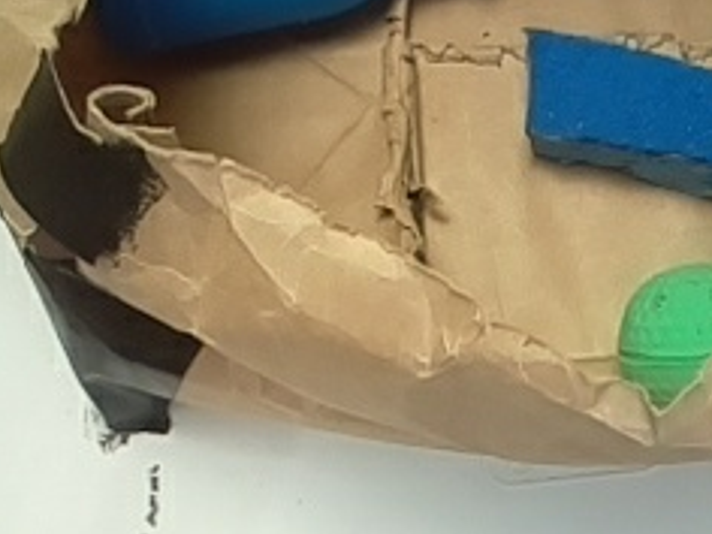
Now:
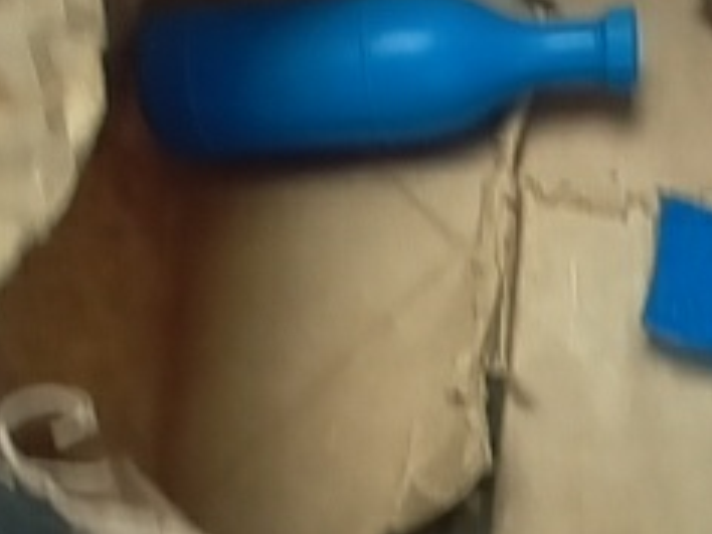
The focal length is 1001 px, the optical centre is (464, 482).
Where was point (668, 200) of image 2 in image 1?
[534, 32]
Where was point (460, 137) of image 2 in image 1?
[359, 14]
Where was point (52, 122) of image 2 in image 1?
out of view
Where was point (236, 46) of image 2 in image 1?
out of view
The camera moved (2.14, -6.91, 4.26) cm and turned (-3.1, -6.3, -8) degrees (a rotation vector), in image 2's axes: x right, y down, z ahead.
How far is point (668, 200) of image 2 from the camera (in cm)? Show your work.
In image 1: (534, 32)
Lens distortion: small
Corrected for the turn = (534, 32) rotated by (3.1, 6.3, 8) degrees = (718, -21)
Parallax in y = -21 − 200 = -221 px
Pixels from centre = -21 − 482 = -503 px
Depth = (focal length × move down − pixels from centre × move ahead) ÷ parallax = (1001 × (-6.91) − (-503) × 4.26) ÷ (-221) = (-6916.91 − (-2142.78)) ÷ (-221) = -4774.13 ÷ (-221) = 21.6 cm
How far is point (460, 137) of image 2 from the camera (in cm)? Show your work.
In image 1: (359, 14)
Lens distortion: too large to triangulate
Depth by eye ≈ 23.6 cm
